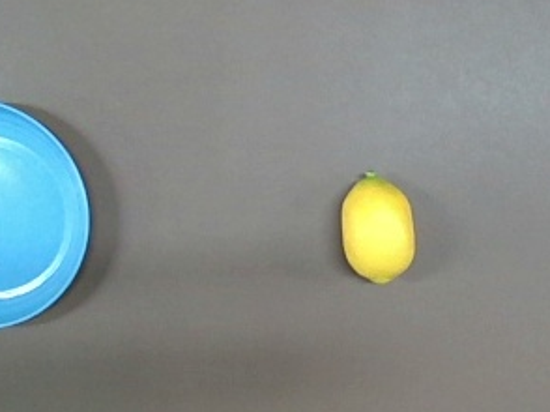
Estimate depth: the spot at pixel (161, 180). ~65.6 cm
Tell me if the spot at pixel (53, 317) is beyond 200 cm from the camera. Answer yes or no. no
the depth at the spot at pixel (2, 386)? ~68.9 cm
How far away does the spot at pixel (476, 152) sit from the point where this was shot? ~61.7 cm
